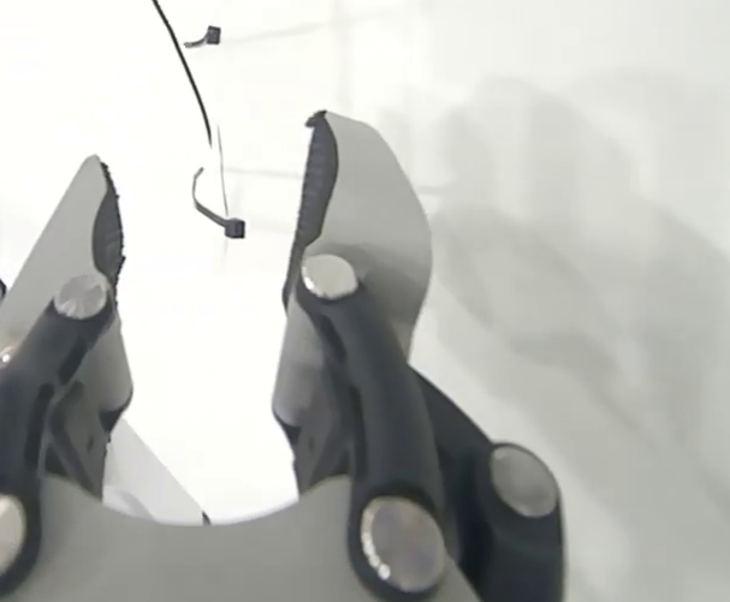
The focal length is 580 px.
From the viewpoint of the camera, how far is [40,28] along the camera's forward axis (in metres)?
0.34

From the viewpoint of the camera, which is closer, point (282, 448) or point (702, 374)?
point (702, 374)

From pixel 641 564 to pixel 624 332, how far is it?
0.152 feet

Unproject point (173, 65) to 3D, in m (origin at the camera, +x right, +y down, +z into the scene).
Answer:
(-0.084, -0.109, 0.223)

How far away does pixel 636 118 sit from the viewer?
0.374 feet

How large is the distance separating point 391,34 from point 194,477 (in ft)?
0.74

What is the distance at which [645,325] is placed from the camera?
125 mm

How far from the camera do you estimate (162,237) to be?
0.849 feet

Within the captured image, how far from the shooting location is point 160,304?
0.27 meters

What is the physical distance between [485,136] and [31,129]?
0.41m

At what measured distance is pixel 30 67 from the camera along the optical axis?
0.37 meters

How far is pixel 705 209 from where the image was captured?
0.11m

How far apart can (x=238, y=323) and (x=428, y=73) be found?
127mm

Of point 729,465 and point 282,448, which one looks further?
point 282,448

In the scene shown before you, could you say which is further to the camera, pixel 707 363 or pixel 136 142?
pixel 136 142

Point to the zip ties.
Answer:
(194,84)

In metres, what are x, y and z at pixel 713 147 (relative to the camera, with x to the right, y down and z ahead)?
(0.058, -0.029, 0.109)

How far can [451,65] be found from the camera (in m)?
0.13
